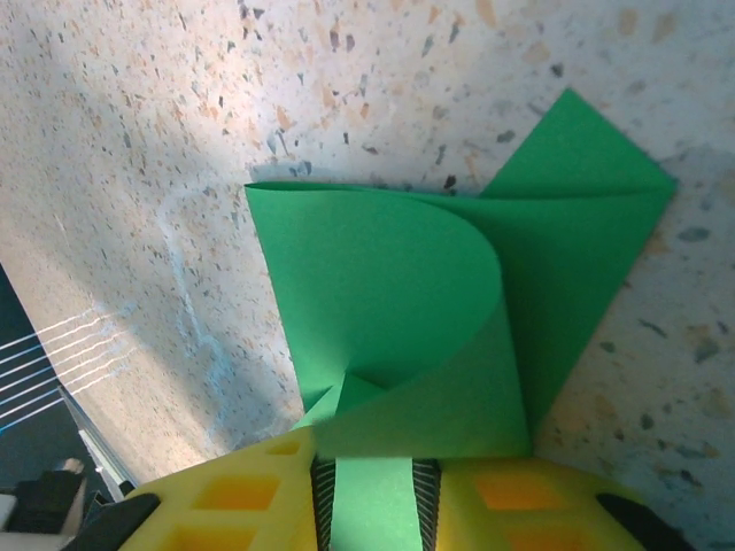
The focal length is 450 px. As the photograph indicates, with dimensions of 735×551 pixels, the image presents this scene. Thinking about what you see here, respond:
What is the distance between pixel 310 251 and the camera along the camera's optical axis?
0.09 metres

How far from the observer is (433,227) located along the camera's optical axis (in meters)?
0.07

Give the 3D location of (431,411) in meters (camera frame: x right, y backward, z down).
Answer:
(0.011, -0.079, 0.023)

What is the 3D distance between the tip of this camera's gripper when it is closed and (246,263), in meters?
0.06

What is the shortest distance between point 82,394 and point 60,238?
299mm

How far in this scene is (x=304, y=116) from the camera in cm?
7.8

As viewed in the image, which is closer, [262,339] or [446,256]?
[446,256]

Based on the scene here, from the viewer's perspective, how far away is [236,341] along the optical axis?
139 millimetres

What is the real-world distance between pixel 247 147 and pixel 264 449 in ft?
0.20

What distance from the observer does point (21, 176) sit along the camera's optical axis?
25.2 centimetres

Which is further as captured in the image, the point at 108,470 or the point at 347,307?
the point at 108,470

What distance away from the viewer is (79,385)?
45.7cm

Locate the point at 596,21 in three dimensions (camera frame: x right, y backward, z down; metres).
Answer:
(0.023, -0.045, -0.026)

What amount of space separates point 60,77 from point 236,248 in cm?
9.9

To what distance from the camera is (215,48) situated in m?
0.09

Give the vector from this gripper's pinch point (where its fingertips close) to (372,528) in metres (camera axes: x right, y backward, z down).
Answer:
(-0.001, -0.018, 0.027)

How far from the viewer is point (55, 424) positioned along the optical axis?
0.65m

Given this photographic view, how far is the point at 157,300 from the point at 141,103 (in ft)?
0.27

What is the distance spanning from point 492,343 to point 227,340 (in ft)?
0.32

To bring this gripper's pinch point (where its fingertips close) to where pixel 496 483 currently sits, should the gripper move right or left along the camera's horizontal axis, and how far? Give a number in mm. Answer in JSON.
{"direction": "right", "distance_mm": 18}

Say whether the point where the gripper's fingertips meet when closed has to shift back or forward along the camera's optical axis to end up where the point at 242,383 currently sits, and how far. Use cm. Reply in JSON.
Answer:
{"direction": "forward", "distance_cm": 5.7}

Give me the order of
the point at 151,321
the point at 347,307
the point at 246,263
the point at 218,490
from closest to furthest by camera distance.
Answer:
the point at 218,490 < the point at 347,307 < the point at 246,263 < the point at 151,321

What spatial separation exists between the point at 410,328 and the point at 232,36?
6.3 cm

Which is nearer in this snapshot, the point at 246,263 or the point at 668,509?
the point at 668,509

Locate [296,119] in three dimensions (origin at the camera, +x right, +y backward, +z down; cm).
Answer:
(-1.3, -8.0, -2.9)

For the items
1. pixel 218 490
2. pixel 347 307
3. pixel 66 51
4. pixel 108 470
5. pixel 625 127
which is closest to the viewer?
pixel 625 127

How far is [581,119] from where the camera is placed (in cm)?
4.9
